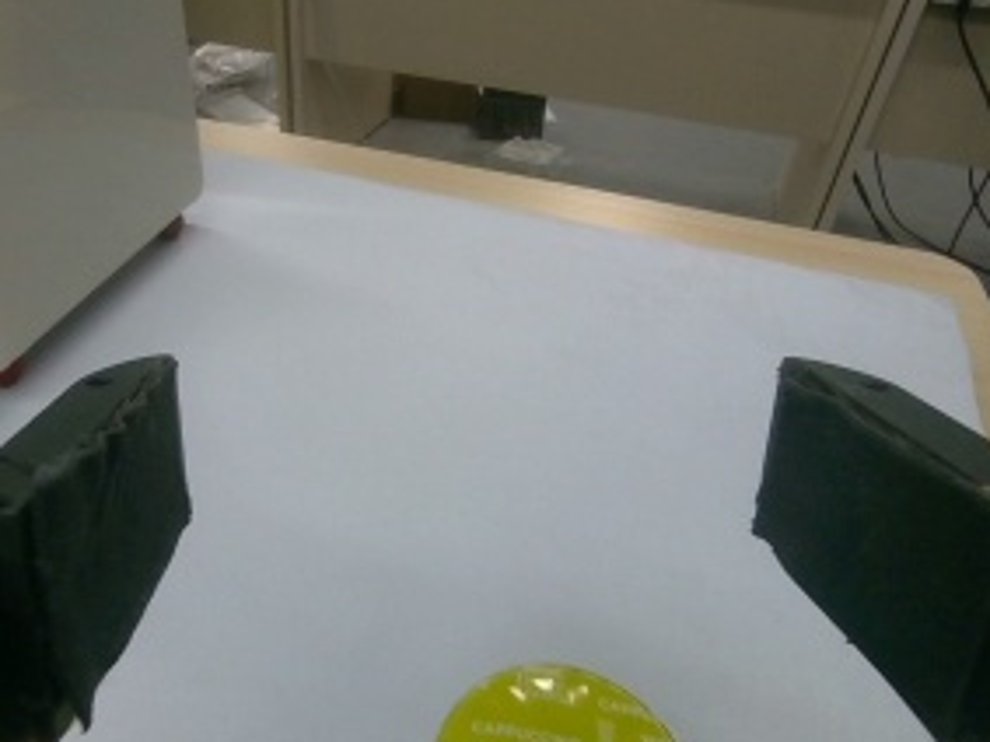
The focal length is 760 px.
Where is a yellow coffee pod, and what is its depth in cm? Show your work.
Position in the image: (561, 719)
Endpoints: (449, 714), (655, 714)
Span in pixels = 655 - 449 = 206 px
Physical span: about 4.4 cm
Depth = focal length * physical span / span in pixels = 760 * 4.4 / 206 = 16.2 cm
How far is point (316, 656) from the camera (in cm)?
20.7
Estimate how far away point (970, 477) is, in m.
0.07
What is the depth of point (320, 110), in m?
1.90
